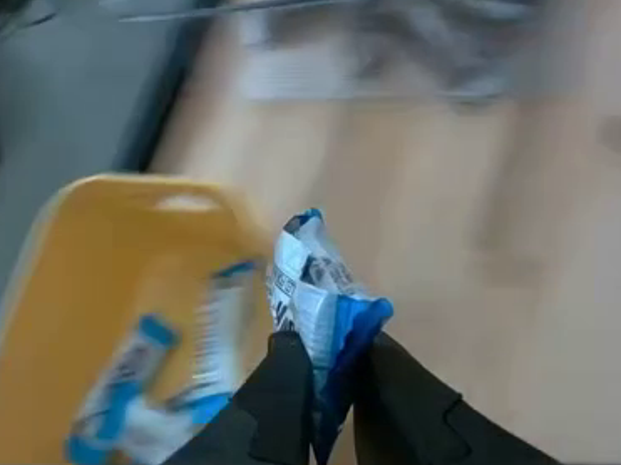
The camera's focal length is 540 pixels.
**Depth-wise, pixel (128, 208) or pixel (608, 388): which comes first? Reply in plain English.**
Pixel (608, 388), I think.

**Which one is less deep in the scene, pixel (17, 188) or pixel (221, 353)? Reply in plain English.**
That would be pixel (221, 353).

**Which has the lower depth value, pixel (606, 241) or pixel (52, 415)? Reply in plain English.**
Pixel (606, 241) sits closer.

